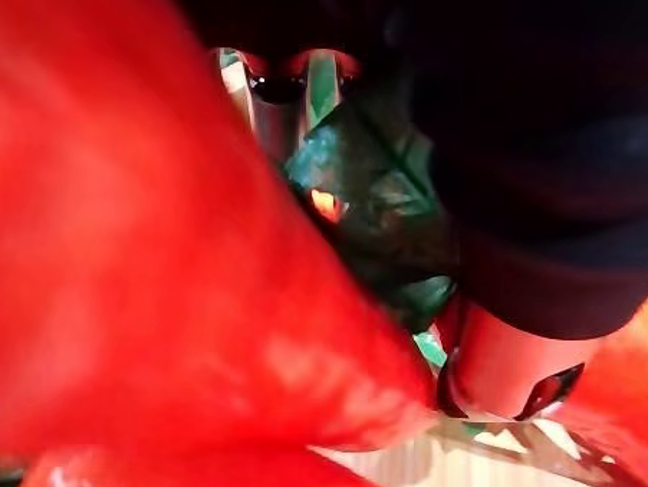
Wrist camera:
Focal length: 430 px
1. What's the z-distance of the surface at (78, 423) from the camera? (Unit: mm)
Close to 65 millimetres.
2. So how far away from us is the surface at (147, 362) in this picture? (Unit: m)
0.066 metres.
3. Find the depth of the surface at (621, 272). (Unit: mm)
Roughly 64 millimetres from the viewpoint.
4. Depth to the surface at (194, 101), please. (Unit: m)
Roughly 0.066 metres from the viewpoint.
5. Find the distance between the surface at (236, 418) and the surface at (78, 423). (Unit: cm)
Best guess: 2.8 centimetres.
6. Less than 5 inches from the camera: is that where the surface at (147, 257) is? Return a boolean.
True
